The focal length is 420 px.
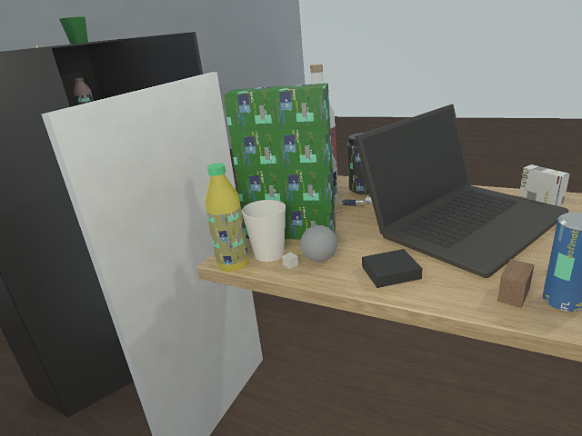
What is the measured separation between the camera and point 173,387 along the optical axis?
3.898ft

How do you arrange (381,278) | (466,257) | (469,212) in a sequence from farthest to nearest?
(469,212) → (466,257) → (381,278)

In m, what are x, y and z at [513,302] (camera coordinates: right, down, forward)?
(0.322, 0.123, 0.603)

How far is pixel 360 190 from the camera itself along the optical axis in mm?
1019

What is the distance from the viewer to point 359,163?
0.990 metres

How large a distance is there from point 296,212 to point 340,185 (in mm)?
306

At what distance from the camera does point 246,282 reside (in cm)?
74.6

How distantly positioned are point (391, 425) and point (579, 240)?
1.052m

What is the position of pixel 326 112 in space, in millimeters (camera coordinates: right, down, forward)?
(61, -184, 726)

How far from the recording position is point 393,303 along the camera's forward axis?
63.5 cm

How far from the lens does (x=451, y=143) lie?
0.946m

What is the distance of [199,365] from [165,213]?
516mm

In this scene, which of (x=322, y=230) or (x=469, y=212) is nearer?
(x=322, y=230)

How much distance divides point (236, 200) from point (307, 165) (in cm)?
15.2

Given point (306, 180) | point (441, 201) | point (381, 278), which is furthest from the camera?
point (441, 201)

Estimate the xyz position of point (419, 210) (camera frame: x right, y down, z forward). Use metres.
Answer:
(0.271, -0.016, 0.879)

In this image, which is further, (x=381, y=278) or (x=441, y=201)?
(x=441, y=201)

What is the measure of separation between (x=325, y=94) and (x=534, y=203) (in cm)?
50.9

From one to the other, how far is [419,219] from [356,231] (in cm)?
13.0

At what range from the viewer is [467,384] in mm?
1477

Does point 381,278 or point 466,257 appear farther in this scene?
point 466,257

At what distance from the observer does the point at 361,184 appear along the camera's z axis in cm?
101.2

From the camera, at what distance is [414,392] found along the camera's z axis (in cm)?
146.6
